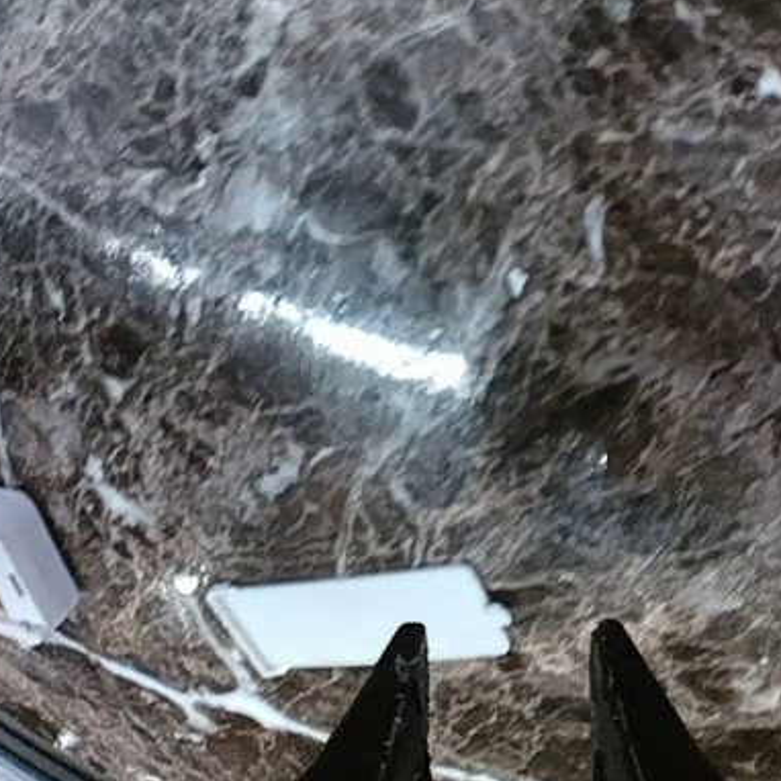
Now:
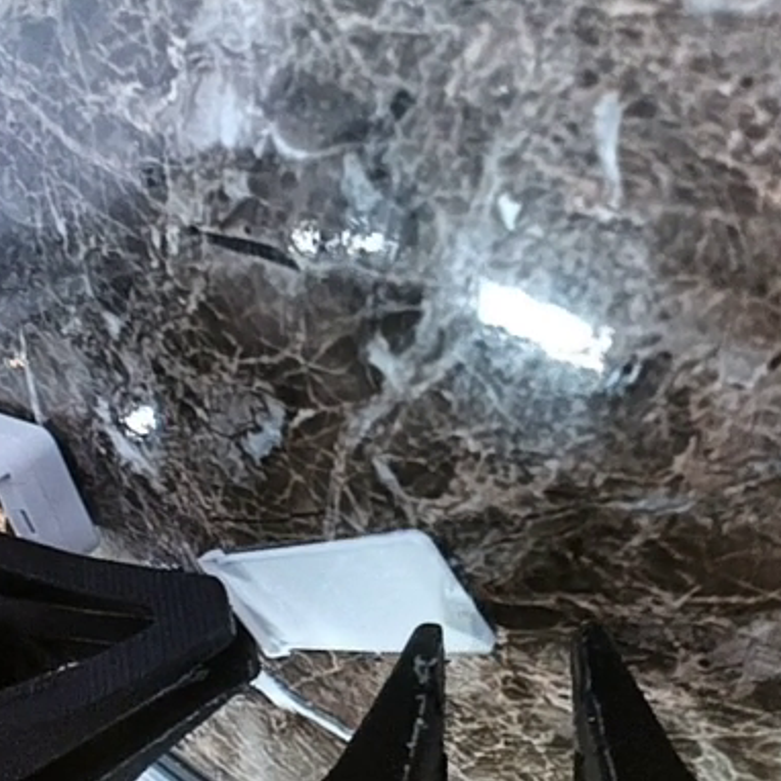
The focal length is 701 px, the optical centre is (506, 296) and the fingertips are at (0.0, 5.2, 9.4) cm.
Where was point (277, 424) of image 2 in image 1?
[295, 464]
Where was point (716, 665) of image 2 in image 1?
[676, 610]
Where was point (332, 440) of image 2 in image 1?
[349, 472]
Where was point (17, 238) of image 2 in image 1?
out of view
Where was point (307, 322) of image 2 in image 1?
[331, 375]
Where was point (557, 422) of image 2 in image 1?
[550, 435]
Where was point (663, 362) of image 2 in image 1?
[632, 384]
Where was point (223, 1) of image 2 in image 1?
[259, 106]
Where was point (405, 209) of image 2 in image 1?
[429, 282]
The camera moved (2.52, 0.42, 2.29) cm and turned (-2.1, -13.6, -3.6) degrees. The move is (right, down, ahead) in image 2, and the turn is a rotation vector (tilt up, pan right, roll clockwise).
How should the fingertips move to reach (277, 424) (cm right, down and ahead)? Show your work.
Same point in image 1: (295, 464)
Lens distortion: small
Corrected for the turn = (295, 464) rotated by (2.1, 13.6, 3.6) degrees = (460, 423)
Shift in x = 460 − 277 = 183 px
Pixels from centre = 460 − 506 = -46 px
Depth = (focal length × move right − pixels from centre × move ahead) ÷ shift = (701 × 2.52 − (-46) × 2.29) ÷ 183 = (1766.52 − (-105.34)) ÷ 183 = 1871.86 ÷ 183 = 10.2 cm
Right of the camera ≈ -3.5 cm
Down from the camera ≈ 2.0 cm
From the fingertips = (right, down, depth) − fingertips = (-3.5, 2.0, 10.2) − (0.0, 5.2, 9.4) = (-3.5, -3.2, 0.8) cm
Would closing now pinch that exact spot? no
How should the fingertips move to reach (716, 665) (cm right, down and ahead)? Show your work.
Same point in image 1: (676, 610)
Lens distortion: significant, but it mostly cancels in the depth
Corrected for the turn = (676, 610) rotated by (2.1, 13.6, 3.6) degrees = (840, 622)
Shift in x = 840 − 716 = 124 px
Pixels from centre = 840 − 506 = 334 px
Depth = (focal length × move right − pixels from centre × move ahead) ÷ shift = (701 × 2.52 − 334 × 2.29) ÷ 124 = (1766.52 − 764.86) ÷ 124 = 1001.66 ÷ 124 = 8.1 cm
Right of the camera ≈ 2.8 cm
Down from the camera ≈ 4.8 cm
From the fingertips = (right, down, depth) − fingertips = (2.8, 4.8, 8.1) − (0.0, 5.2, 9.4) = (2.8, -0.4, -1.3) cm
Would closing now pinch that exact spot? maybe
